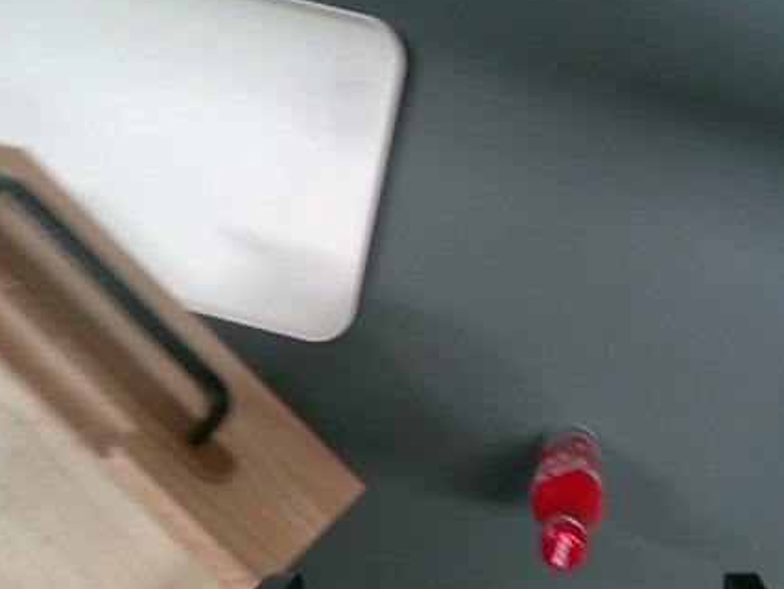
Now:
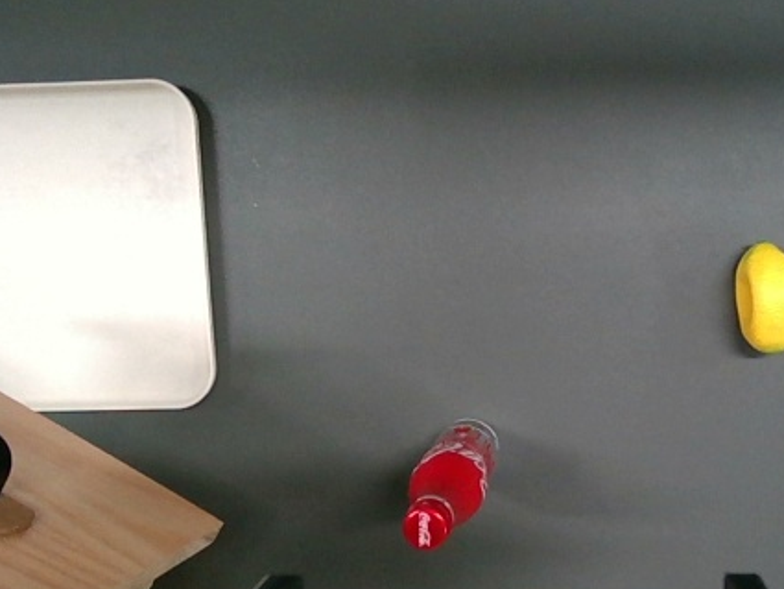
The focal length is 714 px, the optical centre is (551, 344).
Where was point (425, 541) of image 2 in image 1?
[556, 561]
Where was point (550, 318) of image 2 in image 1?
[684, 353]
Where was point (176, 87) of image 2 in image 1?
[390, 30]
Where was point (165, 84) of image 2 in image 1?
[379, 23]
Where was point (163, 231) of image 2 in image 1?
[335, 166]
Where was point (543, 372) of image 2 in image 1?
[661, 401]
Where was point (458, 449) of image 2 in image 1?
[581, 465]
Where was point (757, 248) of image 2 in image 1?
out of view
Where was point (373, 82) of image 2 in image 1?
[582, 79]
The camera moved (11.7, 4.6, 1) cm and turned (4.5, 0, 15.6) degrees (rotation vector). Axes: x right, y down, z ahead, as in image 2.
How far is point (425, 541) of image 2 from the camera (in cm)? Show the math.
In image 1: (556, 561)
Lens distortion: small
With the camera's turn undone = (556, 561) rotated by (-4.5, 0, -15.6) degrees = (624, 613)
Shift in x = 624 - 425 = 199 px
Pixels from centre = 624 - 551 = 73 px
Depth = (focal length · move right - pixels from centre · move ahead) / shift = (714 · 11.7 - 73 · 1) / 199 = (8353.8 - 73) / 199 = 8280.8 / 199 = 41.6 cm
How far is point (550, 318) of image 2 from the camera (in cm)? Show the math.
In image 1: (684, 353)
Lens distortion: small
With the camera's turn undone = (684, 353) rotated by (-4.5, 0, -15.6) degrees = (689, 372)
Shift in x = 689 - 550 = 139 px
Pixels from centre = 689 - 551 = 138 px
Depth = (focal length · move right - pixels from centre · move ahead) / shift = (714 · 11.7 - 138 · 1) / 139 = (8353.8 - 138) / 139 = 8215.8 / 139 = 59.1 cm
